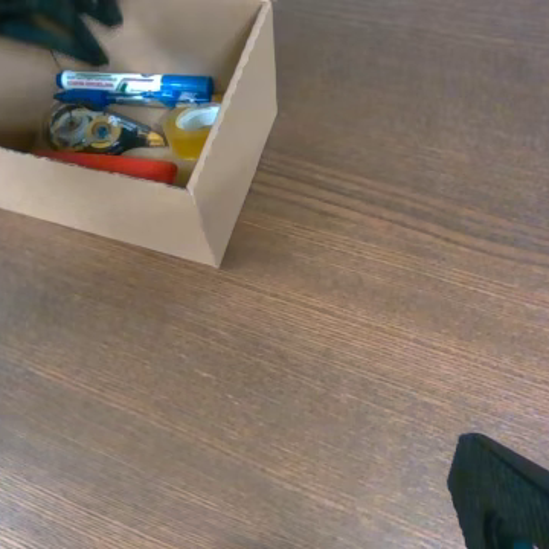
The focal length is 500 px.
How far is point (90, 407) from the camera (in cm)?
31.6
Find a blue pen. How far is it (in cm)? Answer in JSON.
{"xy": [96, 90], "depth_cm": 38.6}
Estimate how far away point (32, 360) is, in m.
0.334
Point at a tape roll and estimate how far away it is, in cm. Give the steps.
Pixel: (188, 122)
Endpoints: (175, 154), (195, 107)
Size in pixels = √((195 − 175)² + (154 − 107)²) = 51 px
True size ≈ 3.9 cm
Distance from the camera = focal length × true size / size in pixels = 500 × 3.9 / 51 = 38.2 cm
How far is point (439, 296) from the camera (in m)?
0.310
